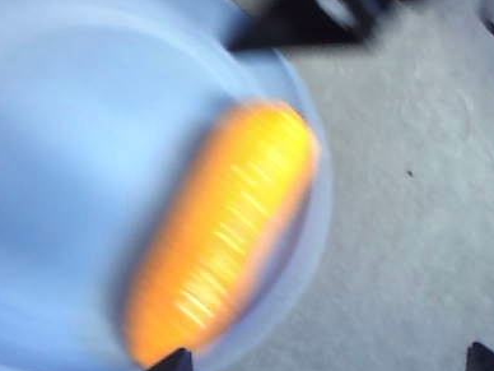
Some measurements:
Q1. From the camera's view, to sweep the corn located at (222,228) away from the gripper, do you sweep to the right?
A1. no

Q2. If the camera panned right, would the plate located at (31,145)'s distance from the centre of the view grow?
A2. yes

